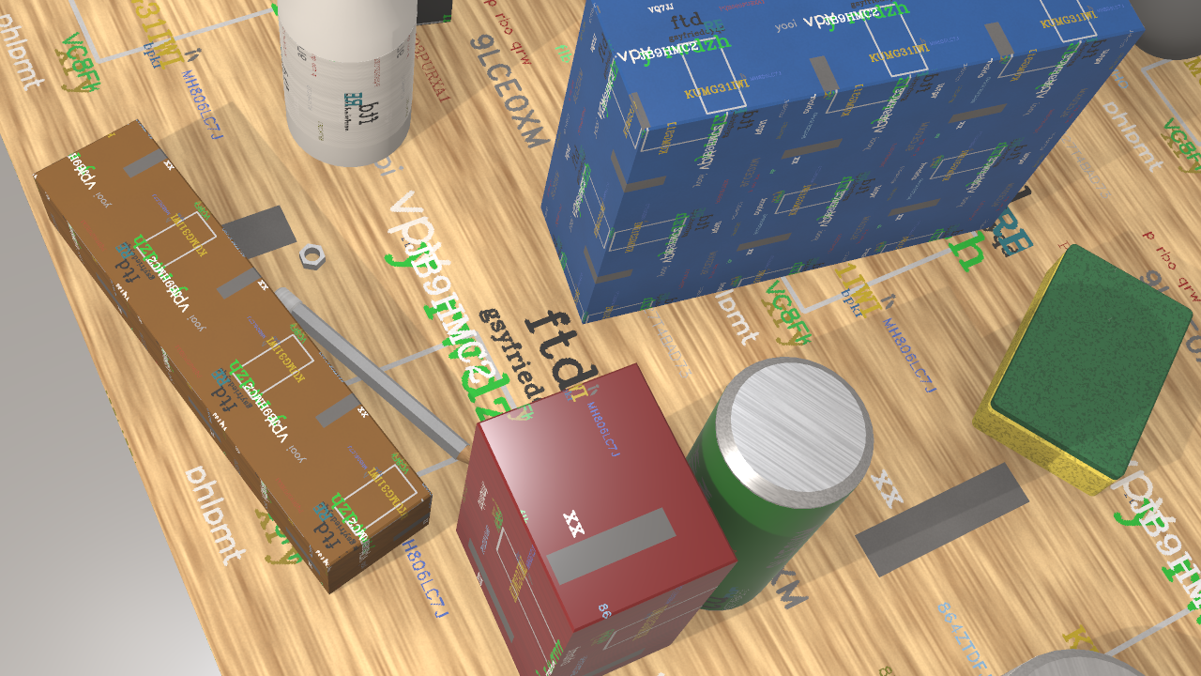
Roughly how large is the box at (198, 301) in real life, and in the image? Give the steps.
Actual size ≈ 20.4 cm
Opposite edges: (83, 147), (387, 552)
Size in the image = sqrt((387 - 83)^2 + (552 - 147)^2) = 506 px
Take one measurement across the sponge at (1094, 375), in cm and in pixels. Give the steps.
Actual size ≈ 6.4 cm
Opposite edges: (1014, 335), (1153, 405)
Size in the image = sqrt((1153 - 1014)^2 + (405 - 335)^2) = 156 px
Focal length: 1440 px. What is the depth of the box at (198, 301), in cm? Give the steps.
Distance from the camera = focal length * actual size / size in the image = 1440 * 20.4 / 506 = 58.1 cm
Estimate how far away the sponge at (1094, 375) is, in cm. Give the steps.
Distance from the camera = focal length * actual size / size in the image = 1440 * 6.4 / 156 = 59.1 cm
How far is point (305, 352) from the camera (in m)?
0.56
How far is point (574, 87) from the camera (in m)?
0.55
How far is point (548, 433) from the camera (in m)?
0.47
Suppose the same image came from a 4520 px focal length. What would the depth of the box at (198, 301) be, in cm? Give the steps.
Distance from the camera = focal length * actual size / size in the image = 4520 * 20.4 / 506 = 182.2 cm
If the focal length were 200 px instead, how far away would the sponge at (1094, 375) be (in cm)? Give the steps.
Distance from the camera = focal length * actual size / size in the image = 200 * 6.4 / 156 = 8.2 cm
